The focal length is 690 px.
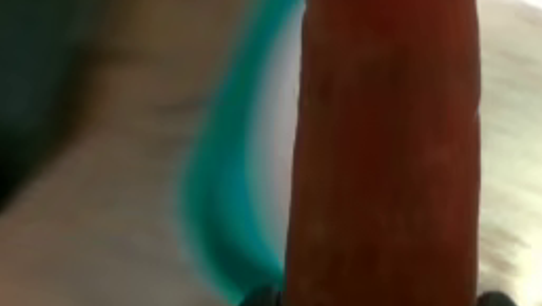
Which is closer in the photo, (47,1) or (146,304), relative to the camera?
(47,1)

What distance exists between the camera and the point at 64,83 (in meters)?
0.299

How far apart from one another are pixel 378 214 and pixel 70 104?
0.813 ft

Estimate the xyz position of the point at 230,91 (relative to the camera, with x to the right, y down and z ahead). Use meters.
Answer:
(-0.015, -0.025, 0.282)

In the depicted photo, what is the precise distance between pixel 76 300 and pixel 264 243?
93mm

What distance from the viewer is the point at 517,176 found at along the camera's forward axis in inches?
9.87

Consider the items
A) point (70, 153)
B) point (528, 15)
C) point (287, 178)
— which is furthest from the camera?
point (70, 153)

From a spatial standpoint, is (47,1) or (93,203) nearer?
(47,1)

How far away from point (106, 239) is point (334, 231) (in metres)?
0.253

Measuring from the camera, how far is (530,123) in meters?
0.245

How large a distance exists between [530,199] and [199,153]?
0.134 metres

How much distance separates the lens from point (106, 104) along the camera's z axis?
30.1 centimetres

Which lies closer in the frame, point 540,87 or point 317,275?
point 317,275

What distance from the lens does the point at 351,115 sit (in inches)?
3.07

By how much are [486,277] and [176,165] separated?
0.135 metres

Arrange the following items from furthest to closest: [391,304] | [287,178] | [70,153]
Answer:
1. [70,153]
2. [287,178]
3. [391,304]

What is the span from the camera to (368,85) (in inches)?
3.05

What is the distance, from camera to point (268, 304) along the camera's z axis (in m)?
0.089

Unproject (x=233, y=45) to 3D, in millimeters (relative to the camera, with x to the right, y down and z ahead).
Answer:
(-14, -44, 280)

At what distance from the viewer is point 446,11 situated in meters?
0.079

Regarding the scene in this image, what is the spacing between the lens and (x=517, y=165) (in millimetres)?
250

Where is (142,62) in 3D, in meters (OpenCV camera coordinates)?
(-0.052, -0.038, 0.292)

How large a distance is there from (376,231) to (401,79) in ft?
0.057
